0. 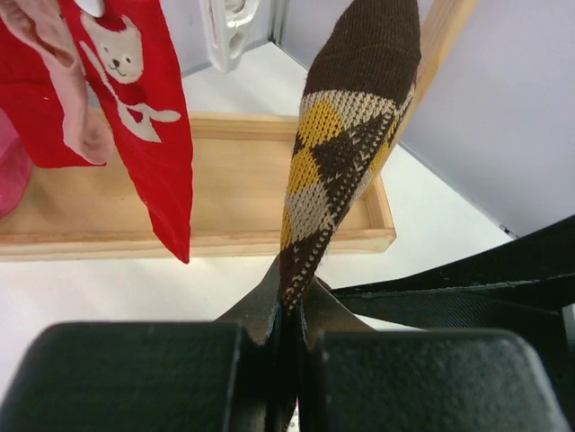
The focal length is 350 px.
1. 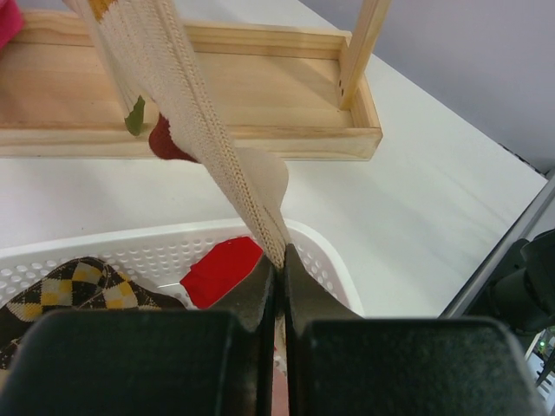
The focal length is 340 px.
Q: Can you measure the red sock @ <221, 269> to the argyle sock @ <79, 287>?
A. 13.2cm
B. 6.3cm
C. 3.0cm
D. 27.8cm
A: A.
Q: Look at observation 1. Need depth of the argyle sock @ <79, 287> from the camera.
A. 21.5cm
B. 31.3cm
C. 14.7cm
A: B.
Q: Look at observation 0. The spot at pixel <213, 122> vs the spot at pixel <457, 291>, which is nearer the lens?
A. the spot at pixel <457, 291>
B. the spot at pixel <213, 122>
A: A.
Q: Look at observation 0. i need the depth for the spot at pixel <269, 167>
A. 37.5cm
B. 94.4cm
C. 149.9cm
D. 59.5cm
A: D.
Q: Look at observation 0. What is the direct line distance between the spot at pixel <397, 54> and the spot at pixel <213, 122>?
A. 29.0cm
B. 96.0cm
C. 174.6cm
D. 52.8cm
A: D.
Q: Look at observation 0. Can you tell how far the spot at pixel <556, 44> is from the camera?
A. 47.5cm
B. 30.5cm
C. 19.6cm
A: A.
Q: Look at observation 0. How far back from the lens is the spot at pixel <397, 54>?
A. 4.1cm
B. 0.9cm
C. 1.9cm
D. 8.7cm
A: D.
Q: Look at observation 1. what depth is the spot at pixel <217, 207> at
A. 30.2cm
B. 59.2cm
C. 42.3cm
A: C.
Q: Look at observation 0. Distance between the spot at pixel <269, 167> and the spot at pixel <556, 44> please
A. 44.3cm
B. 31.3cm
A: A.
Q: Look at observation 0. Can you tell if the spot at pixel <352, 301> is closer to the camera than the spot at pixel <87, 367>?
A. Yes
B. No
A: B.
